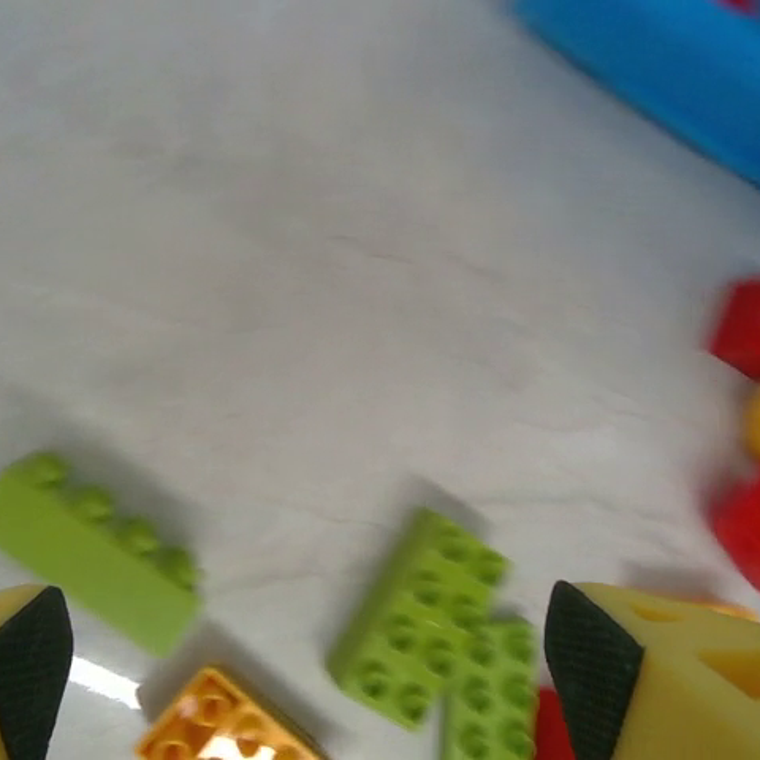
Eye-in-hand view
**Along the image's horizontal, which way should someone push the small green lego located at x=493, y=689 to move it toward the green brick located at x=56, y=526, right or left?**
Left

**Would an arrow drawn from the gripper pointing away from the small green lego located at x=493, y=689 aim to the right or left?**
Left

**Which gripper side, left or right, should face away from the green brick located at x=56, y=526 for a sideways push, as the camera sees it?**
Right

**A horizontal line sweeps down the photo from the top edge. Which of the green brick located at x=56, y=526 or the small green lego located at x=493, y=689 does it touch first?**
The green brick

